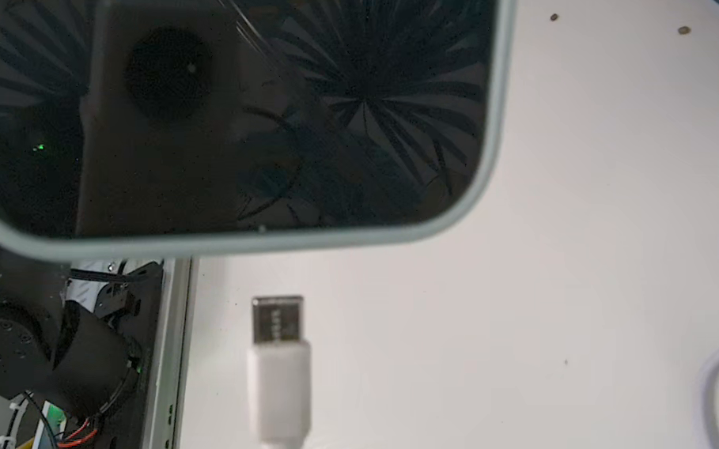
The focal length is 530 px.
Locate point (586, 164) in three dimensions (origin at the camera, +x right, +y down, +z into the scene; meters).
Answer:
(0.123, -0.031, 0.324)

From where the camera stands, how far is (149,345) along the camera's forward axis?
384mm

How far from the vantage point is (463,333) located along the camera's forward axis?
0.957 feet

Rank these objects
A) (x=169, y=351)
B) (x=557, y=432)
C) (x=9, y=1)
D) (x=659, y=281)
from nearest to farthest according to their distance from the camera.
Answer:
1. (x=9, y=1)
2. (x=557, y=432)
3. (x=659, y=281)
4. (x=169, y=351)

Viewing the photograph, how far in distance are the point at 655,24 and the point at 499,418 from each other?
9.97 inches

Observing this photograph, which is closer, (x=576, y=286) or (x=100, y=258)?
(x=100, y=258)

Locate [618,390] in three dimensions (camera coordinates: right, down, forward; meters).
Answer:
(0.106, 0.066, 0.248)

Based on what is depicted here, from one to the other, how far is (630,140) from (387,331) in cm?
16.6

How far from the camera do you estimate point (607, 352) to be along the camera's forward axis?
25.9 cm

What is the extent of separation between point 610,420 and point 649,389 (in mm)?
20

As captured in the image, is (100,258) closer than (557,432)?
Yes

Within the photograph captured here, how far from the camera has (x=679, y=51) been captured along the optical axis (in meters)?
0.34

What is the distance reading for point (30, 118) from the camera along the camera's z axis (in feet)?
0.19

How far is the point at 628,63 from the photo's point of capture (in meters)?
0.35

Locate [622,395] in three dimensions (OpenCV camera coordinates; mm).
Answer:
(107, 67, 246)

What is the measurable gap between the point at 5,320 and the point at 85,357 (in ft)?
0.24

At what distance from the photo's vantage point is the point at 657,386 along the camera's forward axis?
0.24m

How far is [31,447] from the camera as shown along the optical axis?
38.1cm

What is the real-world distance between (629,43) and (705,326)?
0.19 meters

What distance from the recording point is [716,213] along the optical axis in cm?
27.8

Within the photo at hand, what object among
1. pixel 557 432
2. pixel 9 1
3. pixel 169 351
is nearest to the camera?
pixel 9 1

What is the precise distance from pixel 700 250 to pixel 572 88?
0.431 feet
